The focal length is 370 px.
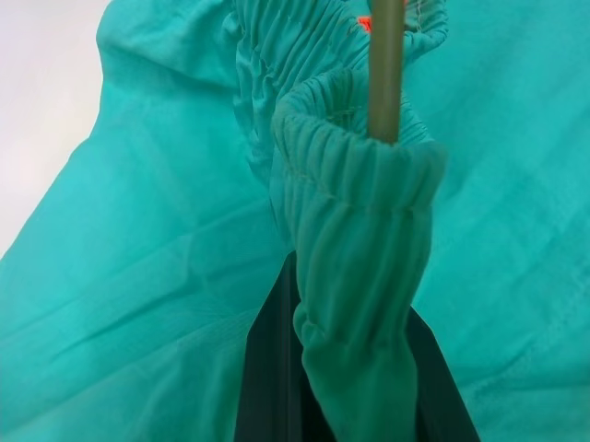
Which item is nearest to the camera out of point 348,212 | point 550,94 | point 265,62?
point 348,212

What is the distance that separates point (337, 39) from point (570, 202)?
95mm

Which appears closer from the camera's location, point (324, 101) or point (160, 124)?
point (324, 101)

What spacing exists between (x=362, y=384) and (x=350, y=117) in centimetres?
5.2

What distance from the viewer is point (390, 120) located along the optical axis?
57mm

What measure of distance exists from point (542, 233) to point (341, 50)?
0.089 m

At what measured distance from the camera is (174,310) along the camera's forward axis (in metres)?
0.108

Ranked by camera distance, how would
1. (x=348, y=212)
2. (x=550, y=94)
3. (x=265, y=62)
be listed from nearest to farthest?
(x=348, y=212) < (x=265, y=62) < (x=550, y=94)

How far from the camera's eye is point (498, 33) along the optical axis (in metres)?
0.143

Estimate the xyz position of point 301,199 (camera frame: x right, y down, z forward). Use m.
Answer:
(0.001, -0.004, 0.062)

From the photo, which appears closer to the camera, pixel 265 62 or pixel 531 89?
pixel 265 62

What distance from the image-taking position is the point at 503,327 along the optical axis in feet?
0.362

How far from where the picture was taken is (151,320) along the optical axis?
0.355 feet

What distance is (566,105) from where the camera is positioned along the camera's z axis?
0.131m

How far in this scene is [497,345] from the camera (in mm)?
108

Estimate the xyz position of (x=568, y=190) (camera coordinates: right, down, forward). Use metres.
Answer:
(0.091, -0.011, 0.121)

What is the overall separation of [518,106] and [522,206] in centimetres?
4.0

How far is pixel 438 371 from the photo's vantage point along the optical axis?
5.9 centimetres

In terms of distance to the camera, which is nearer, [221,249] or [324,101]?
[324,101]

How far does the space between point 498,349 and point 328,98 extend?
0.295ft

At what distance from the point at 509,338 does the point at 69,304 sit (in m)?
0.136

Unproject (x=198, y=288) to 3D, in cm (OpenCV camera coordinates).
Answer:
(-2.9, 2.0, 11.0)

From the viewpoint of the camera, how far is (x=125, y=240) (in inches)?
4.69
